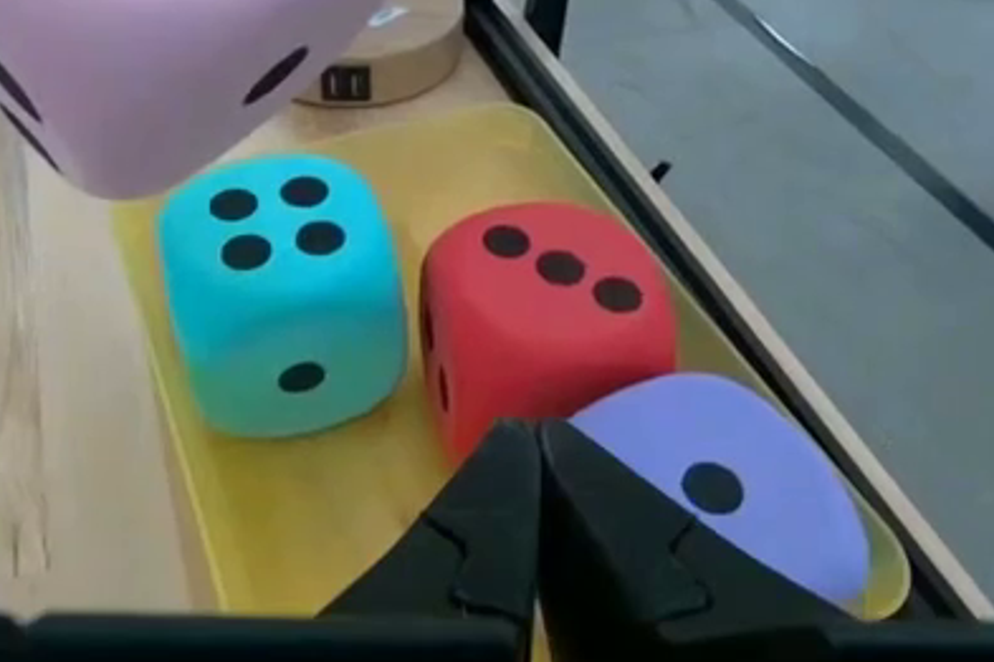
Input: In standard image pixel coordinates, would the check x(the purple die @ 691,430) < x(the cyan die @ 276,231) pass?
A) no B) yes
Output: A
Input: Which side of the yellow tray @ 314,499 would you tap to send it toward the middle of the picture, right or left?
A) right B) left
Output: B
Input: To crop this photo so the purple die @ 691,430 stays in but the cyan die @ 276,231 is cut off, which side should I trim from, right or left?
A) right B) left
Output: B
